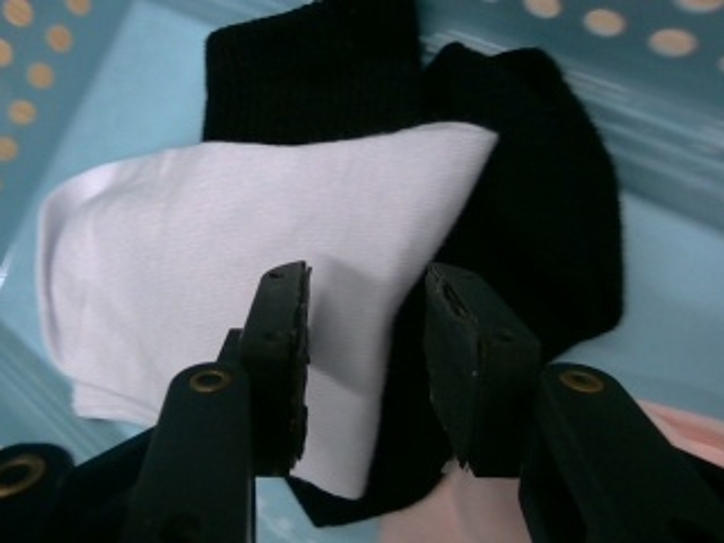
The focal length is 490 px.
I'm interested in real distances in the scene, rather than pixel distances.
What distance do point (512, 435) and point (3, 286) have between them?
0.668 feet

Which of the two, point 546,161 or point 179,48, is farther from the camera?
point 179,48

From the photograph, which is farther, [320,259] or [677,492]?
[320,259]

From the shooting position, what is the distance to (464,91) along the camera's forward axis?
120 millimetres

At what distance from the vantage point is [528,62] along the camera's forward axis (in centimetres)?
12.0

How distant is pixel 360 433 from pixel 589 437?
63 mm

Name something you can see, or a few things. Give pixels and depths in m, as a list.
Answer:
- white sock (186, 261): 0.129 m
- pink sock (704, 435): 0.119 m
- black sock (548, 193): 0.111 m

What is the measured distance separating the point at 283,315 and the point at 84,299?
0.349 ft

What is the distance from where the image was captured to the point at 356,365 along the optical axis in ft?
0.363

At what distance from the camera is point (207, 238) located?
0.416 feet

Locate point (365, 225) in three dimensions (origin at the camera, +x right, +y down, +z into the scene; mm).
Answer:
(1, -10, 110)

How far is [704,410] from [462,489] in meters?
0.061

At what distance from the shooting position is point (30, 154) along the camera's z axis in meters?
0.177

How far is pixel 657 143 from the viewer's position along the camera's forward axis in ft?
0.426

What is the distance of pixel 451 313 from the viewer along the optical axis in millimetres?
82

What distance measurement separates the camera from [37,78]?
6.57 inches

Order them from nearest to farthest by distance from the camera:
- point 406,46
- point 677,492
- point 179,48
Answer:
point 677,492 < point 406,46 < point 179,48

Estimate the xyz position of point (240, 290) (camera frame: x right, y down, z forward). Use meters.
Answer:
(-0.028, 0.004, 0.112)
